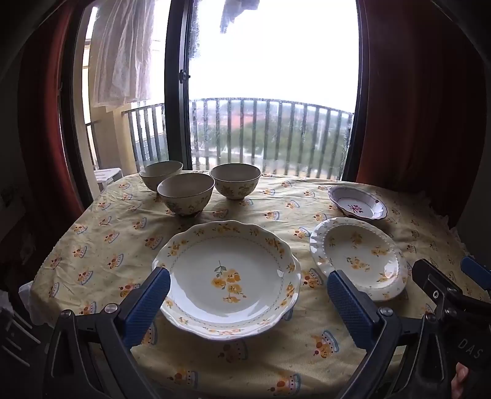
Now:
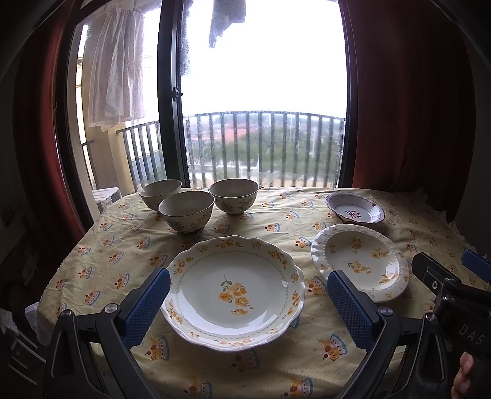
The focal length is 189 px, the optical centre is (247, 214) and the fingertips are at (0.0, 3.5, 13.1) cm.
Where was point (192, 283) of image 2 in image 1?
[186, 266]
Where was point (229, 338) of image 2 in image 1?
[218, 327]
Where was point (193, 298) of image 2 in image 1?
[185, 282]
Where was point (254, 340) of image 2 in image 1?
[244, 330]
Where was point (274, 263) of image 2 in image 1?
[271, 251]
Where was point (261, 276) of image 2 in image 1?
[257, 263]
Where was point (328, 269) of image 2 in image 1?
[326, 262]
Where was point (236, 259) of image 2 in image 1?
[232, 244]
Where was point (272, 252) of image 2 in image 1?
[270, 240]
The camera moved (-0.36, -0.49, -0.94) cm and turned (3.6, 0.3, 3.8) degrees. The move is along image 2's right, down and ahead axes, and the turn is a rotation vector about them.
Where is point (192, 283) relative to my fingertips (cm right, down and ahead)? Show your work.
Match in image 1: (186, 266)
Lens distortion: small
Corrected for the turn = (186, 266) rotated by (-3.6, -0.3, -3.8) degrees = (188, 283)
Parallax in x = 188 - 192 = -4 px, too small to triangulate
Depth by eye ≈ 28.5 cm
Right of the camera ≈ -8.9 cm
Down from the camera ≈ 11.2 cm
From the fingertips = (right, down, depth) - fingertips = (-8.9, 11.2, 28.5) - (0.0, 3.5, 13.1) = (-8.9, 7.7, 15.4) cm
Between the fingers? no
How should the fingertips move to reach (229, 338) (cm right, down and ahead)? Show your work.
Match in image 1: (218, 327)
Lens distortion: too large to triangulate
Depth by eye ≈ 19.7 cm
Right of the camera ≈ -2.3 cm
Down from the camera ≈ 15.4 cm
From the fingertips = (right, down, depth) - fingertips = (-2.3, 15.4, 19.7) - (0.0, 3.5, 13.1) = (-2.3, 11.9, 6.6) cm
Between the fingers? no
